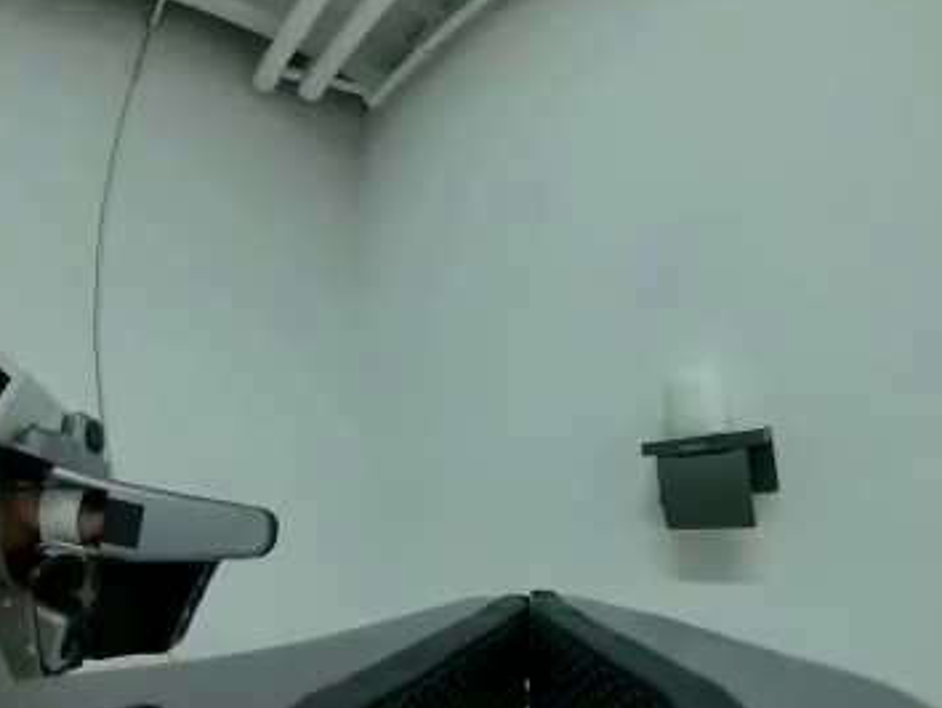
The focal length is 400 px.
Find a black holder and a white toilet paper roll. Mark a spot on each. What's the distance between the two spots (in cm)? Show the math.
Black holder: pixel (709, 480), depth ≈ 52.2 cm
White toilet paper roll: pixel (693, 403), depth ≈ 53.5 cm
Offset in the image plane ≈ 10.9 cm
Depth offset = 53.5 - 52.2 = 1.3 cm
Straight-line distance = √(offset in the image plane² + depth offset²) = √(10.9² + 1.3²) = 11.0 cm
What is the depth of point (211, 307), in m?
0.94
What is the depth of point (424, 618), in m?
0.10
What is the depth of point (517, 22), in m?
0.97
